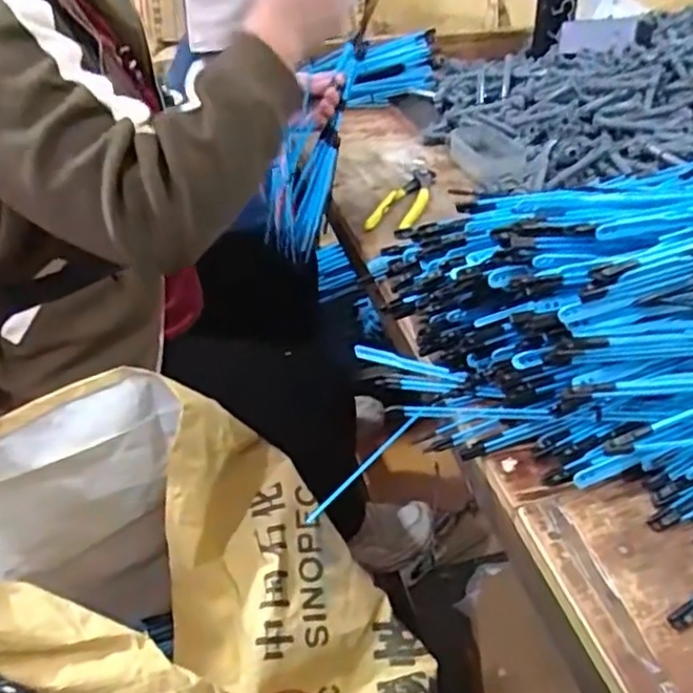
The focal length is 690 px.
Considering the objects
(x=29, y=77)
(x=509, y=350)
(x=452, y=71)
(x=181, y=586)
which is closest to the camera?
(x=509, y=350)

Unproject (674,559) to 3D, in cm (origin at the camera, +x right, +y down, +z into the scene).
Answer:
(19.7, 12.8, 41.2)

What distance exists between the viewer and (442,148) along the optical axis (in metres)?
0.999

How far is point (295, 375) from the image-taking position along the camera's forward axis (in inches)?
38.49

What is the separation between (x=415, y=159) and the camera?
990 millimetres

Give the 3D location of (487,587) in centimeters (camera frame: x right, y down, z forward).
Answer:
(20.3, 34.6, 98.8)

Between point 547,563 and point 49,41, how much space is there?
54.6 centimetres

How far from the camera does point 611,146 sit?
2.779 feet

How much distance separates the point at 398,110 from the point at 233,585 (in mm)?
788

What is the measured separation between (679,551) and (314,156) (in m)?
0.654

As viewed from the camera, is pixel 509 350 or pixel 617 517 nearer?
pixel 617 517

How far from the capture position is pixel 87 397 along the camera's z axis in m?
0.693

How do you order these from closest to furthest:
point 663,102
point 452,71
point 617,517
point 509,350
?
point 617,517, point 509,350, point 663,102, point 452,71

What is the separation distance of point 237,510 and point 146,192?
391mm

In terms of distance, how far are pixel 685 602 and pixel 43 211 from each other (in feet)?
1.806

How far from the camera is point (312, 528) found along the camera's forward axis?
796mm

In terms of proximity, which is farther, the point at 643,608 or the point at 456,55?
the point at 456,55

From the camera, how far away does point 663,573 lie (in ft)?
1.329

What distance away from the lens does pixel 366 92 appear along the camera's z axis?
45.09 inches

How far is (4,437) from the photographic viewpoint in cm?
63.7

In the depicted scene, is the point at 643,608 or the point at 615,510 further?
the point at 615,510

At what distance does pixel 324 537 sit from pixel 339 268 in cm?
78.6

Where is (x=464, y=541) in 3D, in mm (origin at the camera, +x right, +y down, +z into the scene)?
(244, 402, 1423)
